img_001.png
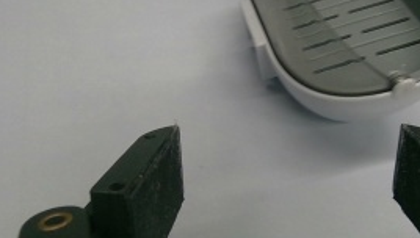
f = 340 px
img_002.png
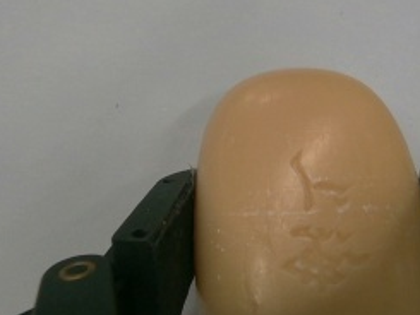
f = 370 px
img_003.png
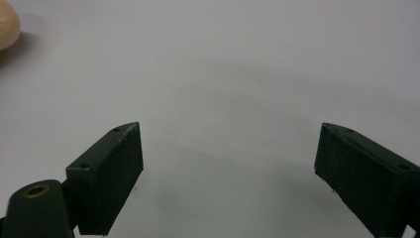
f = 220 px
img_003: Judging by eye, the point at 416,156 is 4.6 in from the camera.
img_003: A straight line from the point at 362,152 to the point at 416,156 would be 3.1 in long.
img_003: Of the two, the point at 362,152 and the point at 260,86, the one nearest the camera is the point at 362,152.
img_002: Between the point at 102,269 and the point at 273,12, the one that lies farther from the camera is the point at 273,12.
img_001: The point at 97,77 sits 7.3 in from the camera.
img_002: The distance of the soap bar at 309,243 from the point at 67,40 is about 4.9 in.
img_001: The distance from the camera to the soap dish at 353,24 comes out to 6.6 in.
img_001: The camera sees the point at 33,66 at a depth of 7.4 in.
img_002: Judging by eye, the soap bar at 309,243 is 2.9 in from the camera.
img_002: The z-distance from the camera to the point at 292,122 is 3.4 in.
